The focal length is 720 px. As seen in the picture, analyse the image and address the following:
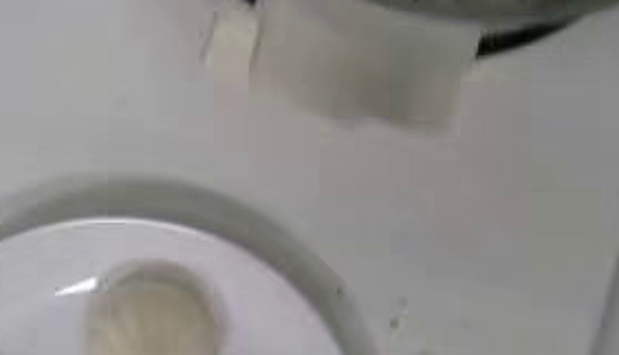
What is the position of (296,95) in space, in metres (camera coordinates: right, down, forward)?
(-0.005, -0.030, 0.273)

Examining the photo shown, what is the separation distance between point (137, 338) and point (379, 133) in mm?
204

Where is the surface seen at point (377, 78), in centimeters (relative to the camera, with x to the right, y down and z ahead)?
(2.5, -3.6, 27.7)

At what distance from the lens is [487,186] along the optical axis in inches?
19.70

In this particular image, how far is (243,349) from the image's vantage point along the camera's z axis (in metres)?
0.450

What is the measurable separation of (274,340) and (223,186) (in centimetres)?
10.3

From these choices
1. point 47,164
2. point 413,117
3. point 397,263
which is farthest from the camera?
point 397,263

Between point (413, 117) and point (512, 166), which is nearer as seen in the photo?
point (413, 117)

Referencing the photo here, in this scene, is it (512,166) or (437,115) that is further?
(512,166)

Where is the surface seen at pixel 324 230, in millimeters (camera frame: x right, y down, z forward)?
(9, 35, 472)

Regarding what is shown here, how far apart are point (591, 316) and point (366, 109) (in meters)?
0.322

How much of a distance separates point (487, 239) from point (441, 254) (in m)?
0.035

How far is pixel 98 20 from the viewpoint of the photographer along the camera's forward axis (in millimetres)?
440

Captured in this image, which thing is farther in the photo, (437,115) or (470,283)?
(470,283)

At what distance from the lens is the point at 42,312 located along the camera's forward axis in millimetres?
419

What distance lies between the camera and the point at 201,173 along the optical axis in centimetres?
45.3

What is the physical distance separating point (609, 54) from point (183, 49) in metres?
0.294

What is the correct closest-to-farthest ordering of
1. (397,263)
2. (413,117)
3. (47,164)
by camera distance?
1. (413,117)
2. (47,164)
3. (397,263)

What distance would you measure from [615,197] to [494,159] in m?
0.096

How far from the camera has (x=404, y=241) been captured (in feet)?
1.591

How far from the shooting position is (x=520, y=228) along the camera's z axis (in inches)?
19.91

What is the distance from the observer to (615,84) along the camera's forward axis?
1.720 feet

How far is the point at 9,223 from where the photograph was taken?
42.3 cm
